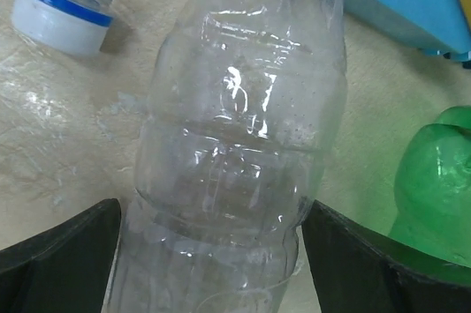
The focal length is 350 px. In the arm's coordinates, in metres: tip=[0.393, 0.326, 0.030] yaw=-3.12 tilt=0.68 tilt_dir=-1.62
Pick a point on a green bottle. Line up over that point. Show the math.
Green bottle: pixel (442, 174)
Spot straight below the gripper: (209, 207)
Error right in the image ≈ 0.076 m
Error up in the image ≈ 0.021 m
Image right, in the arm's axes = (cos(yaw), sin(yaw)) = (cos(-3.12), sin(-3.12)) = (-1.000, -0.022)
Image up, in the arm's axes = (-sin(yaw), cos(yaw)) = (0.022, -1.000)
Move = error right × image right + error up × image up = 0.076 × (-1.000, -0.022) + 0.021 × (0.022, -1.000) = (-0.076, -0.023) m
Goal = tip + move = (0.393, 0.326) + (-0.076, -0.023) = (0.317, 0.303) m
Distance to move = √((-0.076)² + (-0.023)²) = 0.079 m
Lined up before moving (within 0.02 m)? 0.079 ≥ 0.02, so no
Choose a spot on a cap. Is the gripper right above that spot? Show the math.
Cap: pixel (48, 17)
Spot straight below the gripper: (209, 207)
Error right in the image ≈ -0.051 m
Error up in the image ≈ 0.071 m
Image right, in the arm's axes = (cos(yaw), sin(yaw)) = (cos(-3.12), sin(-3.12)) = (-1.000, -0.022)
Image up, in the arm's axes = (-sin(yaw), cos(yaw)) = (0.022, -1.000)
Move = error right × image right + error up × image up = -0.051 × (-1.000, -0.022) + 0.071 × (0.022, -1.000) = (0.053, -0.070) m
Goal = tip + move = (0.393, 0.326) + (0.053, -0.070) = (0.446, 0.256) m
Distance to move = √(0.053² + (-0.070)²) = 0.088 m
Lined up (within 0.02 m)? 0.088 ≥ 0.02, so no
